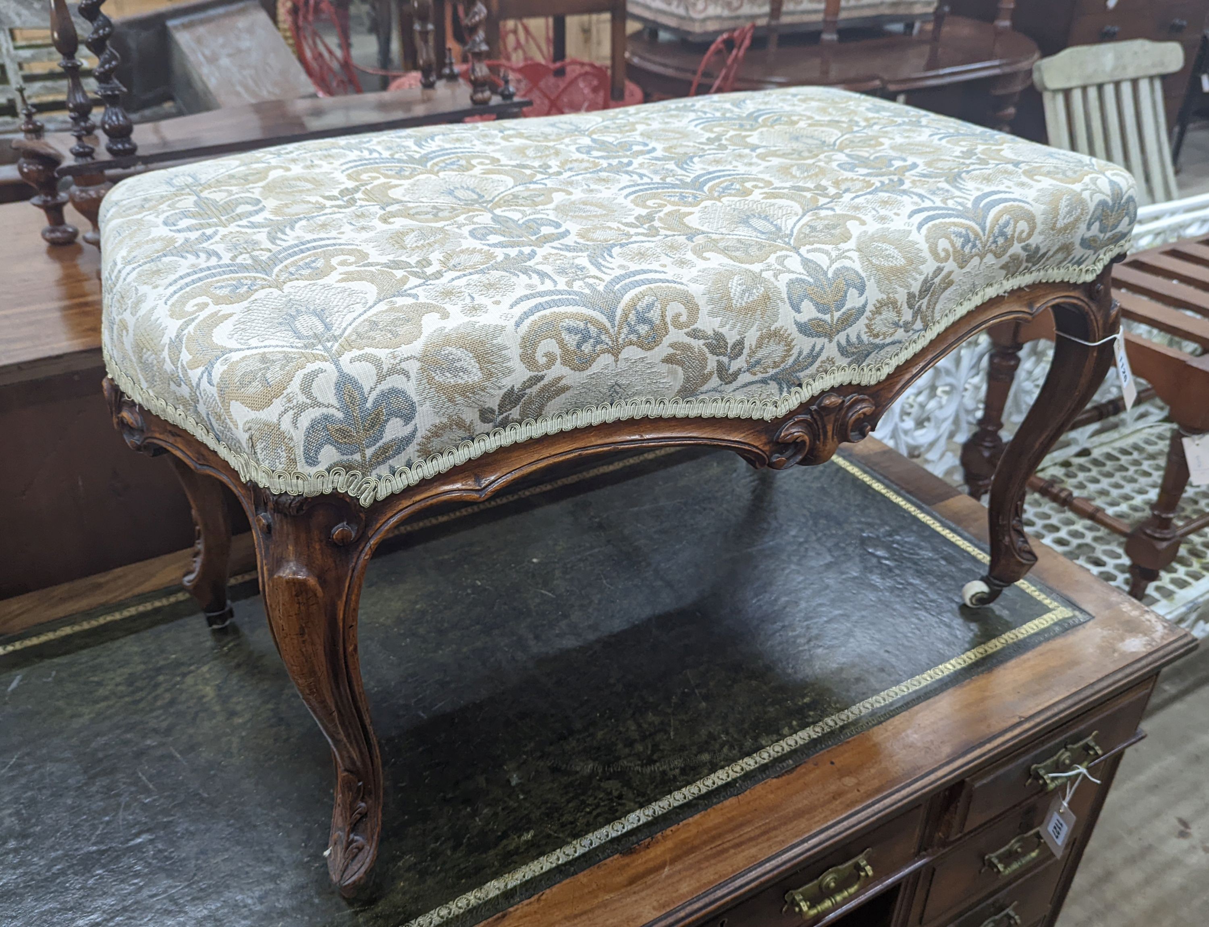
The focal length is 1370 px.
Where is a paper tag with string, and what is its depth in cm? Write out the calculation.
Location: (1063, 812)
Edges: (1051, 851), (1079, 766)
Span in pixels = √((1079 − 1051)² + (851 − 766)²) = 89 px
Actual span ≈ 10.5 cm
Distance from the camera = focal length × actual span ÷ span in pixels = 1370 × 10.5 ÷ 89 = 161.6 cm
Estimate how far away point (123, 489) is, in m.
1.713
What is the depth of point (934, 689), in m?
1.535
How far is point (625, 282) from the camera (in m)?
1.140
